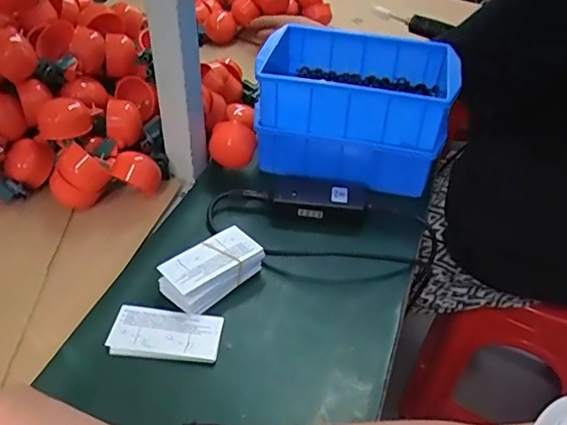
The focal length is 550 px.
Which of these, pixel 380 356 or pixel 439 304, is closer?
pixel 380 356

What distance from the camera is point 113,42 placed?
0.773 metres

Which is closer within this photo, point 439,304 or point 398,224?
point 398,224

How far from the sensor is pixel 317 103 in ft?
2.247

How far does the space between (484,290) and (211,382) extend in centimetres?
60.1

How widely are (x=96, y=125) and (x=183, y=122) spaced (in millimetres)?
125

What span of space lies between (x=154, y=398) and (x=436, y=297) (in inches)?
24.93

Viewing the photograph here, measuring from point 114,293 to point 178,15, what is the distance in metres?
0.304

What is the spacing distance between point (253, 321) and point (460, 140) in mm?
1476

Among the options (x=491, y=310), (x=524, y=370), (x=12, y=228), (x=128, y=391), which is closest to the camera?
(x=128, y=391)

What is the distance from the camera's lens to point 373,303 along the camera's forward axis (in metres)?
0.589

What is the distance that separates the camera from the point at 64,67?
2.359 ft

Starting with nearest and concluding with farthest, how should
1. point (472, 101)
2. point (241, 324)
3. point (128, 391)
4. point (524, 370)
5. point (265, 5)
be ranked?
point (128, 391) → point (241, 324) → point (472, 101) → point (265, 5) → point (524, 370)

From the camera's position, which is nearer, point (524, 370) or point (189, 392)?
point (189, 392)

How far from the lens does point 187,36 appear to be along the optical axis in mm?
612

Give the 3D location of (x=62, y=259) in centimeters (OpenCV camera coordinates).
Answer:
(-24.8, 5.3, 61.7)

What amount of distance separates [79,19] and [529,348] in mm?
938

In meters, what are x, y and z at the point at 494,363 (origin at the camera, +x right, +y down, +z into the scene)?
(0.567, 0.405, 1.479)

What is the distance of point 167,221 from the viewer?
2.266ft

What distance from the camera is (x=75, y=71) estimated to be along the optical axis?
72.4 centimetres

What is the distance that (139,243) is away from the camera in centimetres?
64.0

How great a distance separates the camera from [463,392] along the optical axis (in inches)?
60.80

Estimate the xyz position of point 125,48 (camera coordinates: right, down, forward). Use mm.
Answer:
(-224, -232, 778)
